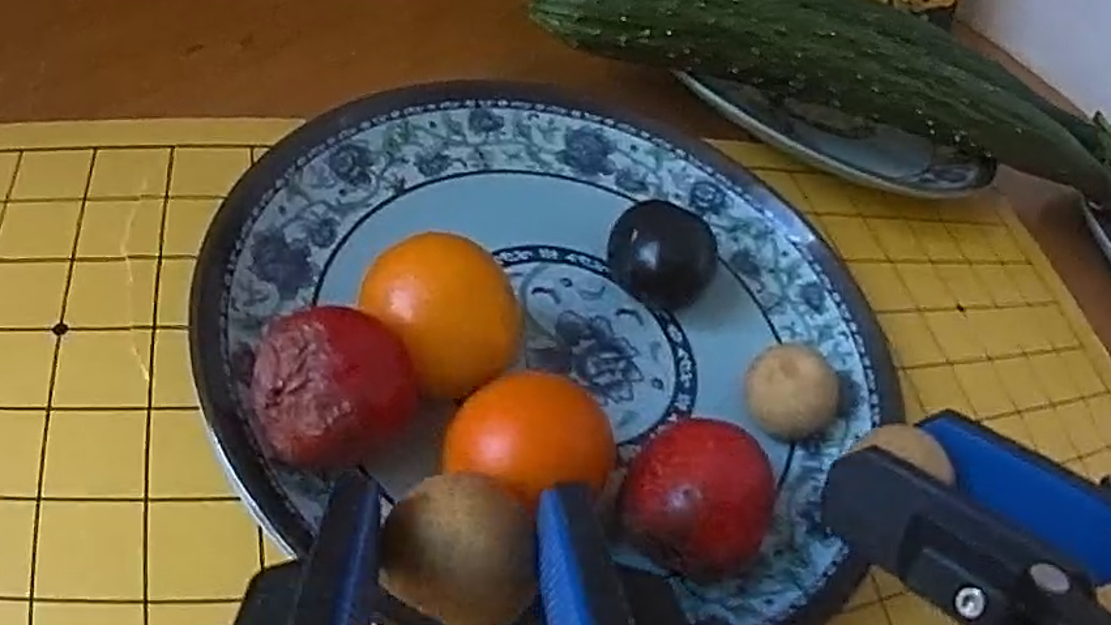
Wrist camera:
Measured against the round brown kiwi-like fruit at (460, 551), the smooth red round fruit at (697, 495) falls to the right in the image.
Vertical direction in the photo, the wrinkled dark-red fruit at (332, 384) to the small dark purple-black round fruit at (662, 253): up.
Relative to the blue-and-white patterned porcelain plate at (355, 168), the smooth red round fruit at (697, 495) is on the right in the image.
Relative to the small pale tan round fruit at (793, 390), the round brown kiwi-like fruit at (460, 551) is on the left in the image.
The photo shows the blue-and-white patterned porcelain plate at (355, 168), relative to the small dark purple-black round fruit at (662, 253), on the left.
Distance to the camera of the round brown kiwi-like fruit at (460, 551), compared with the small pale tan round fruit at (793, 390): closer.
